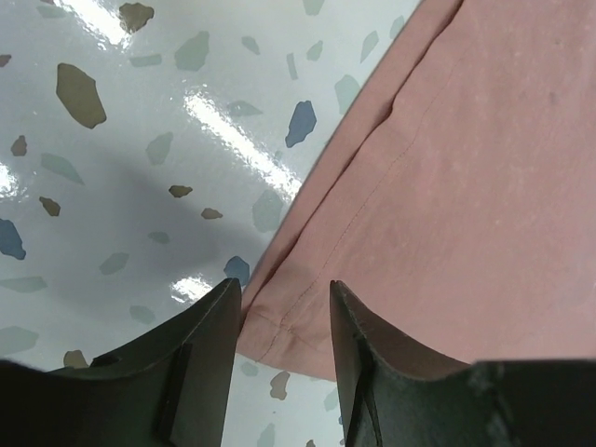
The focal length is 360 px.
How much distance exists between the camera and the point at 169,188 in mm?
146

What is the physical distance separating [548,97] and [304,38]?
0.18 metres

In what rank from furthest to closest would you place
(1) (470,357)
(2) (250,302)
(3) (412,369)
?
(1) (470,357), (2) (250,302), (3) (412,369)

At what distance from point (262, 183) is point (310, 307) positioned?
0.07 meters

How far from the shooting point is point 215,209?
15.7 centimetres

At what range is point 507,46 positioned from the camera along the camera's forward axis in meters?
0.21

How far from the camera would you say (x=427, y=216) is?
0.22 metres

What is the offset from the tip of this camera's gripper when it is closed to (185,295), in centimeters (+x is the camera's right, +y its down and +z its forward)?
(-4.4, 0.6, 1.3)

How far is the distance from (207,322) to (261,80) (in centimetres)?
10.2

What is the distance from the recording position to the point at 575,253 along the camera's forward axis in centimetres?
30.9

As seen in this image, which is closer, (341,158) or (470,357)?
(341,158)

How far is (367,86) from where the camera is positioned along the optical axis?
17.3 cm

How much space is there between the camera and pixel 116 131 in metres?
0.13

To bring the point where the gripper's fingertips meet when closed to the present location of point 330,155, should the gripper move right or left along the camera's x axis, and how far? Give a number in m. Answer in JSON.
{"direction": "right", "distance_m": 0.021}

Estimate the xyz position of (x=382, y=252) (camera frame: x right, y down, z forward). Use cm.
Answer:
(4.5, 1.5, 20.7)

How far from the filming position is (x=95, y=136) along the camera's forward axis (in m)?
0.13

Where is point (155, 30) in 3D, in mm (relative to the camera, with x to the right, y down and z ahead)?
(-53, -70, 128)

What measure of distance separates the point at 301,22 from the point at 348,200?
84 millimetres

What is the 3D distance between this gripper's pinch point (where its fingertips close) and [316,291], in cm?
4.9

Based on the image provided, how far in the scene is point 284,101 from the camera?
0.16 m

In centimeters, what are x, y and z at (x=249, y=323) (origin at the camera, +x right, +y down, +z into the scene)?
(-2.7, 4.8, 18.0)

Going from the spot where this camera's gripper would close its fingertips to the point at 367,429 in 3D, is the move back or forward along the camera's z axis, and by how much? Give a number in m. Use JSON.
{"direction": "back", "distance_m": 0.081}

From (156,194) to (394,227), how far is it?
0.416 feet

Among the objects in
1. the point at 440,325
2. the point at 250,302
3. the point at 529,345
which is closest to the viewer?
the point at 250,302

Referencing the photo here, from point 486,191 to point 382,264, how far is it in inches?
3.49

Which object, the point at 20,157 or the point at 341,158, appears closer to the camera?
the point at 20,157
